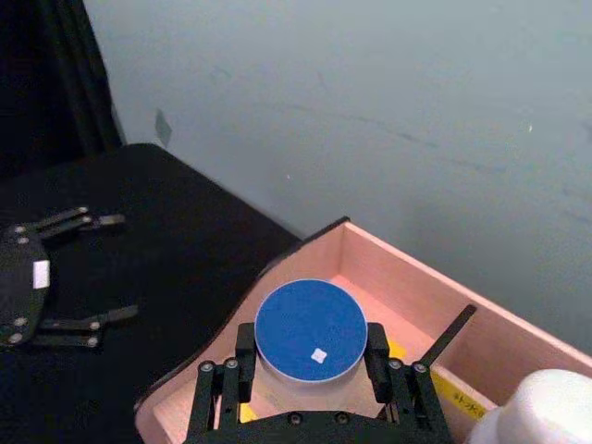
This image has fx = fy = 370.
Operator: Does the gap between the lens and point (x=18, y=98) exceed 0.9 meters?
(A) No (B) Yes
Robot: A
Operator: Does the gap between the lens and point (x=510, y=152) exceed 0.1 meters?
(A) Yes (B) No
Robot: A
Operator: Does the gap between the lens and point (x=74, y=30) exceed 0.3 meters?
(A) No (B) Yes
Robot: B
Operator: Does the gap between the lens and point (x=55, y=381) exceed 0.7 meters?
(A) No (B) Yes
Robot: A
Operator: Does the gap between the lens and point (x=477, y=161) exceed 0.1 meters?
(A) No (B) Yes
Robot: B
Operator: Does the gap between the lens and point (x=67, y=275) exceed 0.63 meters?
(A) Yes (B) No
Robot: B
